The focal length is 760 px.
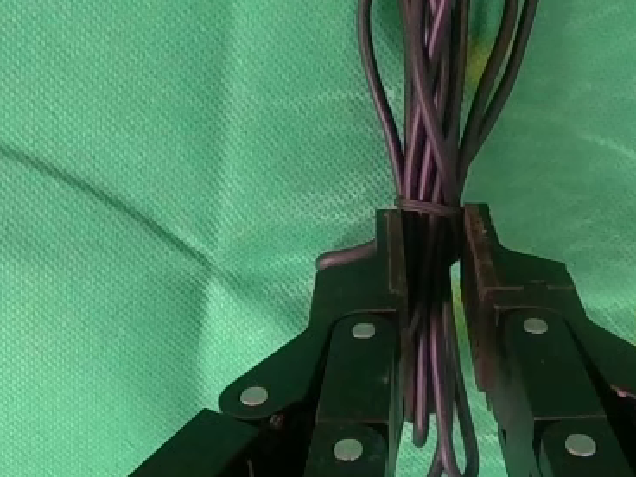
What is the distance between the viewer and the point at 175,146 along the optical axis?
0.173 metres

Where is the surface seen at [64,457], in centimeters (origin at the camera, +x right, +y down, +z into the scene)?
(-6.3, 5.5, 19.6)

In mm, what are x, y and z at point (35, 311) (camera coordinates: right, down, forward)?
(-66, 17, 184)

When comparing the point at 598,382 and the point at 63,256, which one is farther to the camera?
the point at 63,256

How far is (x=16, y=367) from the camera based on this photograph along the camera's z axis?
0.188 m

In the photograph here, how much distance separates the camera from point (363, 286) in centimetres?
12.7

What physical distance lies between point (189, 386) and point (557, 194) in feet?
0.335

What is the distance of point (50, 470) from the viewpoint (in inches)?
7.73

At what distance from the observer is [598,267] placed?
7.23 inches

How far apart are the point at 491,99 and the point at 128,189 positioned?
84 mm

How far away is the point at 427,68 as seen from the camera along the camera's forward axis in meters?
0.146

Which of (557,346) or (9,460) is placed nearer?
(557,346)

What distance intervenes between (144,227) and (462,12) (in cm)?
8.6

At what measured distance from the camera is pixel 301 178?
0.176 m

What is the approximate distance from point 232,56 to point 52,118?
4.2 cm

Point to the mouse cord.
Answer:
(434,63)

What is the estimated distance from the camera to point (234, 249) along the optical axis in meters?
0.181

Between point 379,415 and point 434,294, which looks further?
point 434,294
